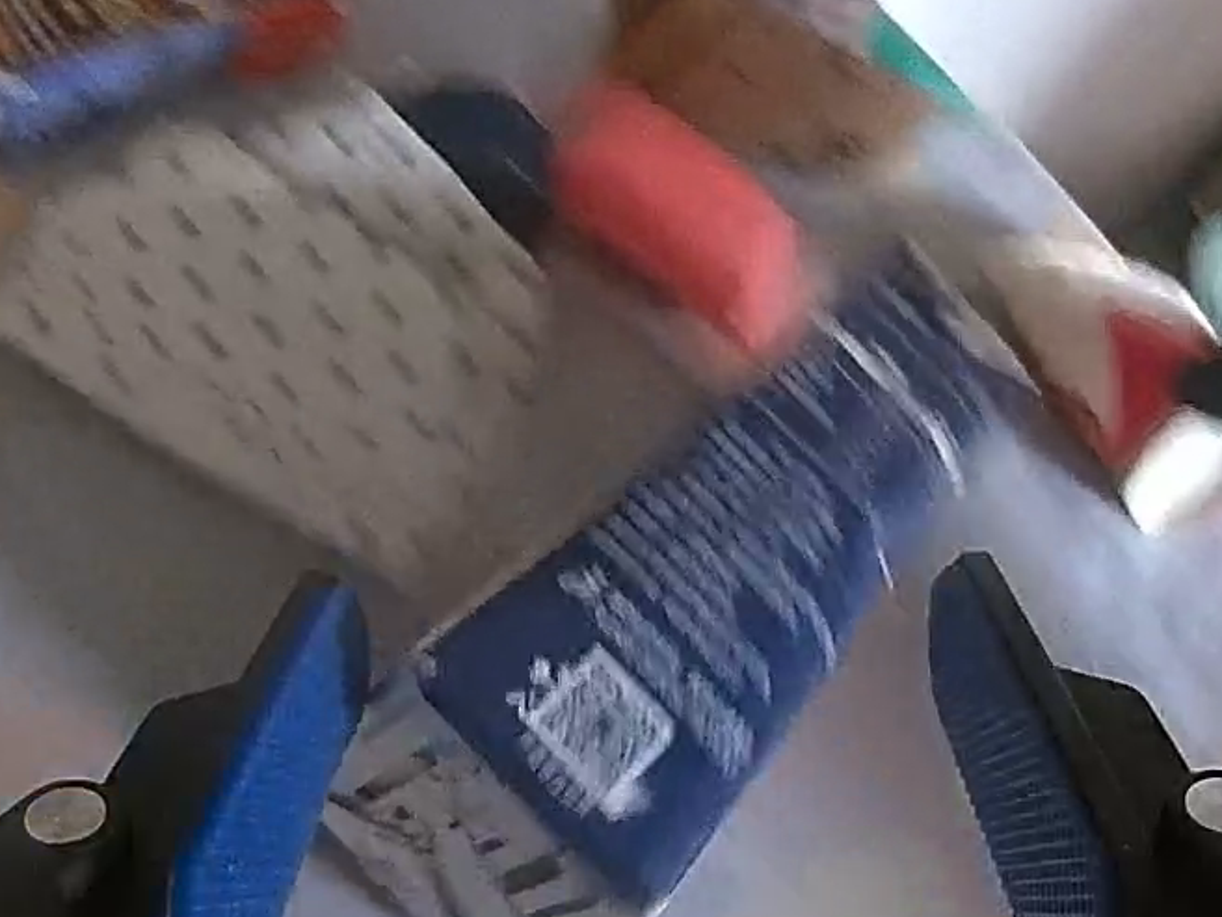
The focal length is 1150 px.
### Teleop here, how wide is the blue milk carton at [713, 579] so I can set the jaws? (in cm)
3.5

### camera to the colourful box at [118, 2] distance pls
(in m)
0.206

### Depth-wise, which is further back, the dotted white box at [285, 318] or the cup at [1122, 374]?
cup

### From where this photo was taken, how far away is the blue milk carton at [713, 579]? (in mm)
140

